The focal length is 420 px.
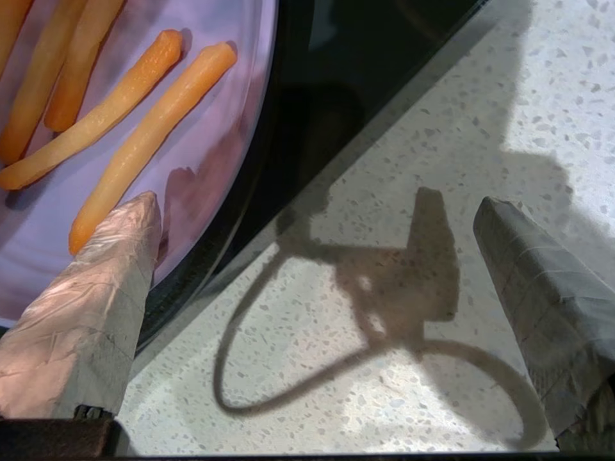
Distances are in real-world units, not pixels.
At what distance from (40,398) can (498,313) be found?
0.566 ft

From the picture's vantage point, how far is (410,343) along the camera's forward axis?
0.647 feet

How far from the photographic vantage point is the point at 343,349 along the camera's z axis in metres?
0.21

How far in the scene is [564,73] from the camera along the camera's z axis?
0.538 ft

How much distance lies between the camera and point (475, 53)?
6.72 inches

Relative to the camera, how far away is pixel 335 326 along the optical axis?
0.686 ft

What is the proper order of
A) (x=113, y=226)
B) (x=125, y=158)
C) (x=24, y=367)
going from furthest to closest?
(x=125, y=158)
(x=113, y=226)
(x=24, y=367)

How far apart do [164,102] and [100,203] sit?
0.151 feet

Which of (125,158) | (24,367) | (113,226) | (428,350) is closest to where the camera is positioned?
(24,367)

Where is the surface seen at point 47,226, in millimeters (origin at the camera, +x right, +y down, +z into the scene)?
(-111, -2, 170)

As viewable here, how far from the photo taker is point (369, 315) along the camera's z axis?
202 millimetres

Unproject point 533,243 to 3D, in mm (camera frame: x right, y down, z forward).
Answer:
(54, 3, 101)

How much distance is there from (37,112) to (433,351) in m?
0.20

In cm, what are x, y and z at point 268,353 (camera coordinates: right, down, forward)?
(-2.1, 6.7, 22.4)

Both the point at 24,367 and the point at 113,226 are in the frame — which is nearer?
the point at 24,367

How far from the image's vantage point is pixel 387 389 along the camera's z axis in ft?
0.67

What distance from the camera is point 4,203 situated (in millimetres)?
171

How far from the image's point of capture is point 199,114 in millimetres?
150

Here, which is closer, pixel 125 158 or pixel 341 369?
pixel 125 158

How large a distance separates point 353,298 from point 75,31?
0.17 metres

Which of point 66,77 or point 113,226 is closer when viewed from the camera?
point 113,226

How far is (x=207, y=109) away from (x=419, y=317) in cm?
13.0
